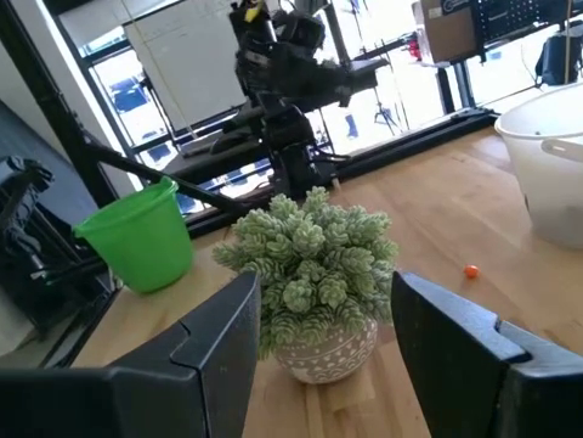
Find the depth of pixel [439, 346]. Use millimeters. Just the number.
78
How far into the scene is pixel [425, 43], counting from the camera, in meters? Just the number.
2.287
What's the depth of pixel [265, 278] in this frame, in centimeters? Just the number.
27.4
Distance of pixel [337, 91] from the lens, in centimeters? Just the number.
56.4
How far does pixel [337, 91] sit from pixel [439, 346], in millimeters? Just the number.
530
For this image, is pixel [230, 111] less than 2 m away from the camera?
nope
